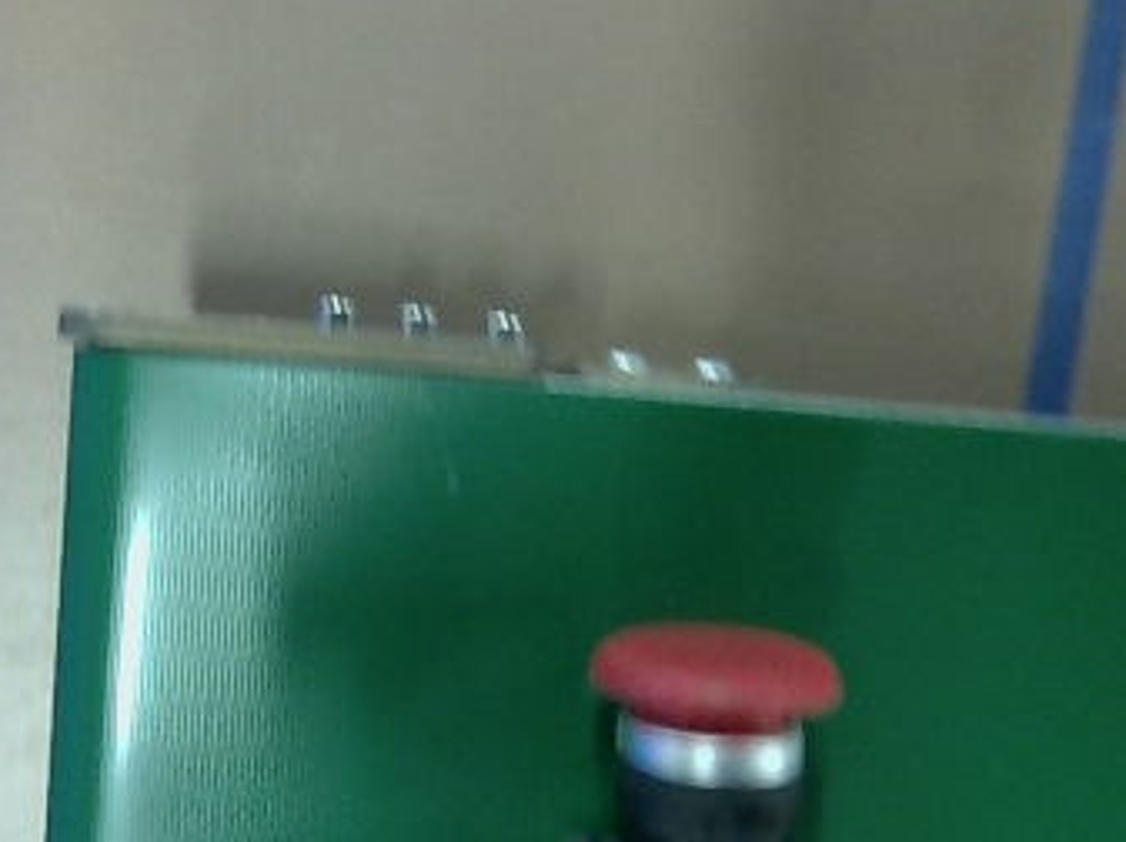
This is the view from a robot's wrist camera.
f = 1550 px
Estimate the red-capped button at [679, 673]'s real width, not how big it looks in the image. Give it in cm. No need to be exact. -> About 2 cm.
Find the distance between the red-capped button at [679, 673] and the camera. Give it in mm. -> About 256 mm.
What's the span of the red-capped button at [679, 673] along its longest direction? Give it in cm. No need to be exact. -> About 4 cm.
